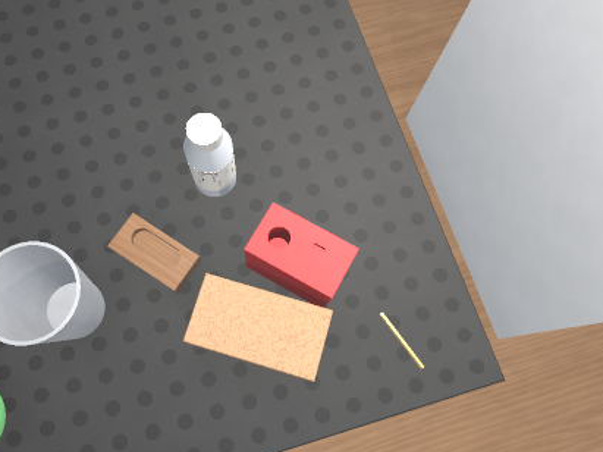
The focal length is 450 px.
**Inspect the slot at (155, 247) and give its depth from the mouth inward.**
0.8 centimeters

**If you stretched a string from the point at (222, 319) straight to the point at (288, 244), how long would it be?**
9.2 centimeters

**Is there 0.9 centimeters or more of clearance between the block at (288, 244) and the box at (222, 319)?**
nope

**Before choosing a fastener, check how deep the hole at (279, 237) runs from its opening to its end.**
3.2 centimeters

